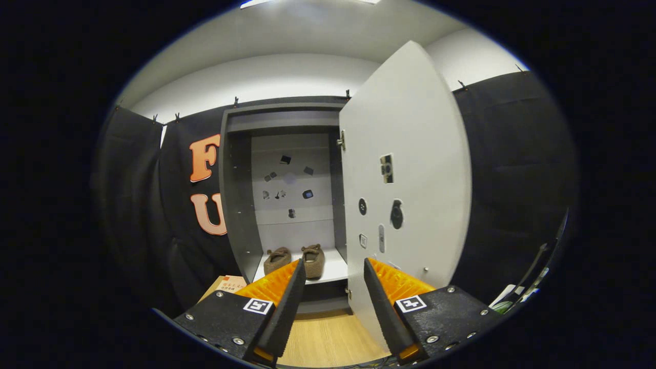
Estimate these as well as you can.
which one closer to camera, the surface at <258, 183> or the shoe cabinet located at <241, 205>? shoe cabinet located at <241, 205>
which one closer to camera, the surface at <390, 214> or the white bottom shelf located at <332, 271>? surface at <390, 214>
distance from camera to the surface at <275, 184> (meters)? 0.692
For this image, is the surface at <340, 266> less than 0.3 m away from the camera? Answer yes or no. No.
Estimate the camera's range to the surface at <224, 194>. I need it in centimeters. 37.8
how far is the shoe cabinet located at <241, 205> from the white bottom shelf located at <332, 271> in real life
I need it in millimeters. 405
